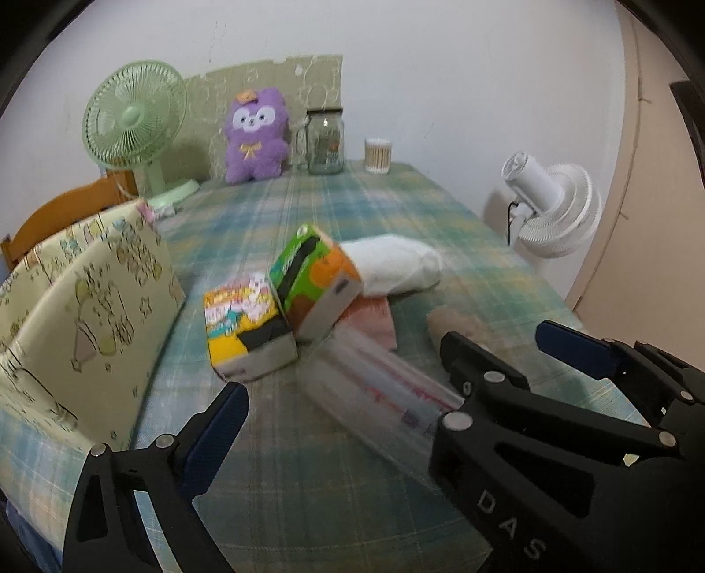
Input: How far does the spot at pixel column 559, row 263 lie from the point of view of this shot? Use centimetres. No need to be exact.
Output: 90 centimetres, roughly.
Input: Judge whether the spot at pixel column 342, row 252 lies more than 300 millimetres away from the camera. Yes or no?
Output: no
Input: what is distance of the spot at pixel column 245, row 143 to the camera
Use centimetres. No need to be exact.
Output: About 43 centimetres.
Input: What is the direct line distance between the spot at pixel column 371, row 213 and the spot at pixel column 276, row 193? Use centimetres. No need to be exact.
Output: Somewhere around 18 centimetres.
